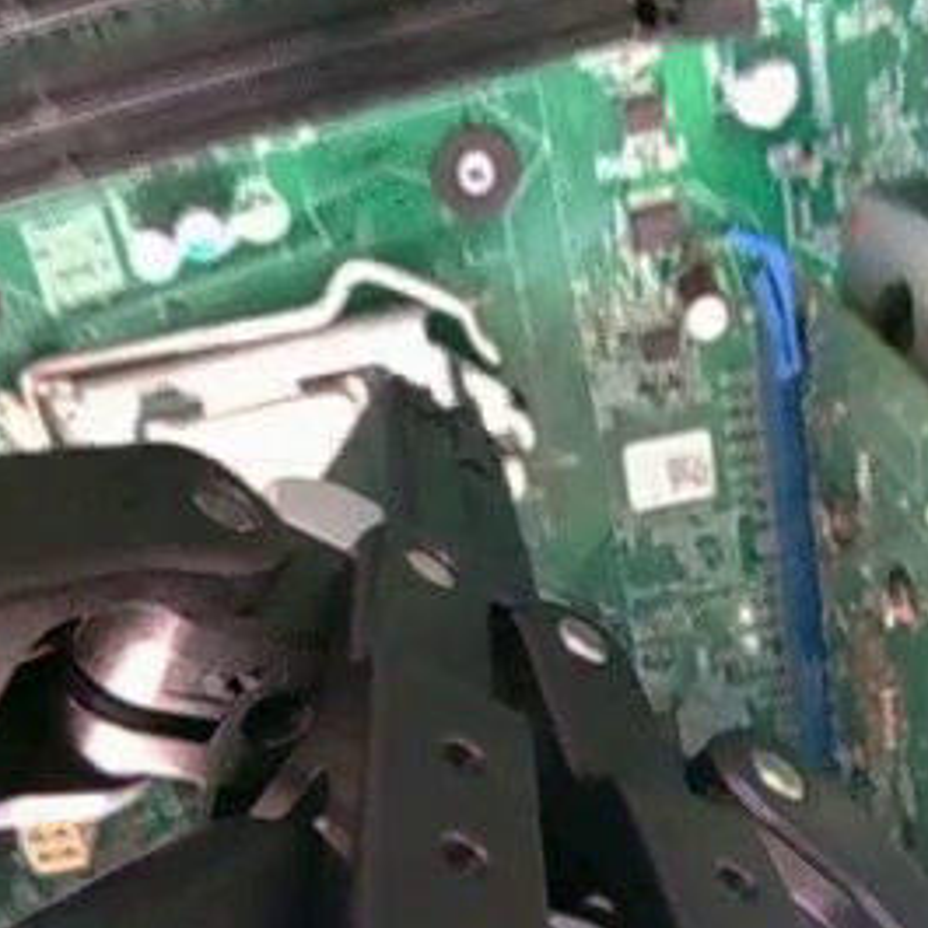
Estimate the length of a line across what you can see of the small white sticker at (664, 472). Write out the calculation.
Real size ≈ 1.3 cm
Edge pixels: (624, 479), (711, 465)
Size in pixels = √((711 - 624)² + (479 - 465)²) = 88 px
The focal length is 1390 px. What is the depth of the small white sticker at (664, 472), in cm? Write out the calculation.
Depth = focal length · real size / size in pixels = 1390 · 1.3 / 88 = 20.5 cm
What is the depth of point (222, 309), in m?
0.199
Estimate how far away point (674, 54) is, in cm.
17.9
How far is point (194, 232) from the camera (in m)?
0.185
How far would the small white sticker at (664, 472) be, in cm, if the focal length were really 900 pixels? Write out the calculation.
Depth = focal length · real size / size in pixels = 900 · 1.3 / 88 = 13.3 cm
